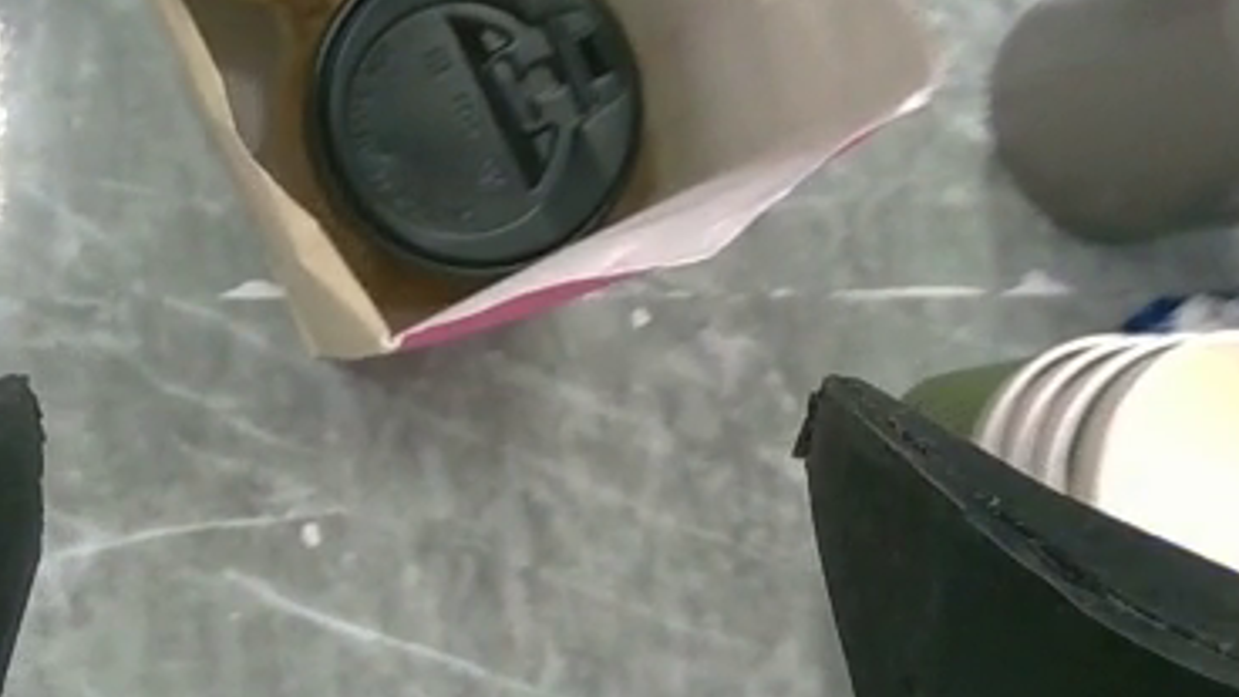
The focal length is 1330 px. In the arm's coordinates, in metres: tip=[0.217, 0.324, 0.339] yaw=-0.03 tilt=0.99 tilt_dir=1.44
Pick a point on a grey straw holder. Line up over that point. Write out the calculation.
Grey straw holder: pixel (1156, 109)
Where the gripper would land: (324, 398)
Gap right in the picture ≈ 0.265 m
Gap up in the picture ≈ 0.095 m
Picture right, in the arm's axes = (cos(yaw), sin(yaw)) = (cos(-0.03), sin(-0.03)) = (1.000, -0.030)
Picture up, in the arm's axes = (-sin(yaw), cos(yaw)) = (0.030, 1.000)
Move = gap right * picture right + gap up * picture up = 0.265 * (1.000, -0.030) + 0.095 * (0.030, 1.000) = (0.268, 0.087) m
Target = tip + move = (0.217, 0.324) + (0.268, 0.087) = (0.485, 0.411) m
Length of the move = sqrt(0.268^2 + 0.087^2) = 0.282 m
Lined up before moving (within 0.02 m)? 0.282 >= 0.02, so no
